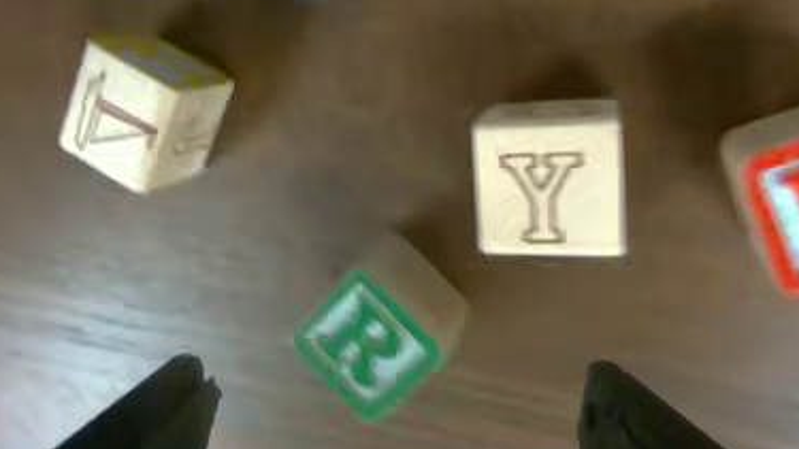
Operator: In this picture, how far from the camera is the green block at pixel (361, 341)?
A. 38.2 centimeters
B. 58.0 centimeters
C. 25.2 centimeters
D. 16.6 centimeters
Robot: D.
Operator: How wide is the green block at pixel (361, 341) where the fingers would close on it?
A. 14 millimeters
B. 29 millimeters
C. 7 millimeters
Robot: B.
